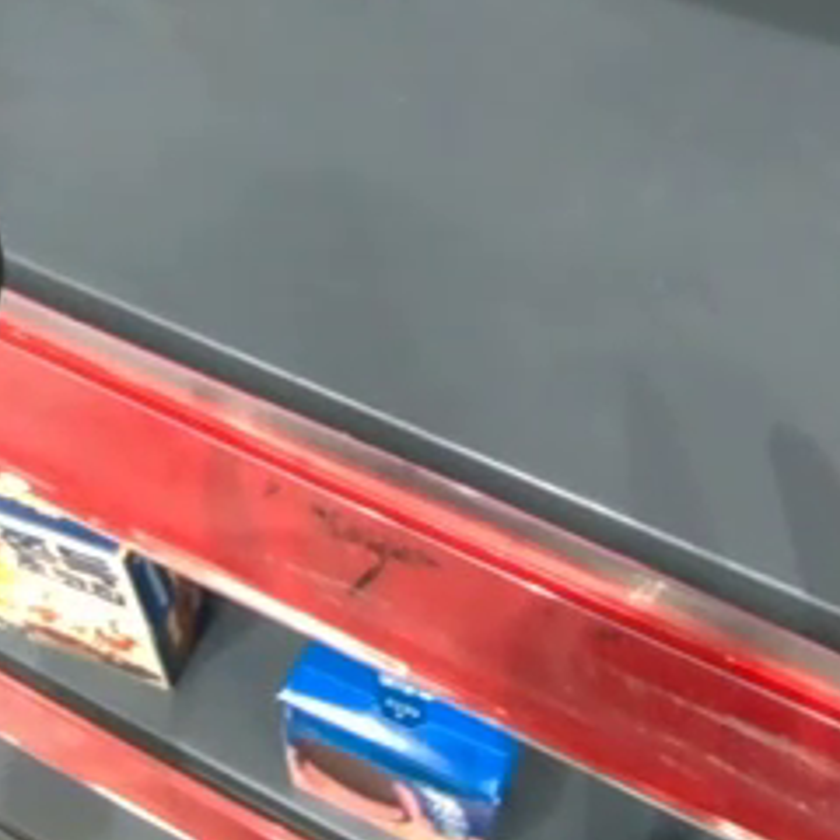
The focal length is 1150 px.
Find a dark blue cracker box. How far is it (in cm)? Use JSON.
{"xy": [397, 757], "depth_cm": 38.1}
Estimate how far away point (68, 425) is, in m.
0.207
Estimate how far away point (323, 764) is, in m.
0.423
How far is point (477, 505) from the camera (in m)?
0.181
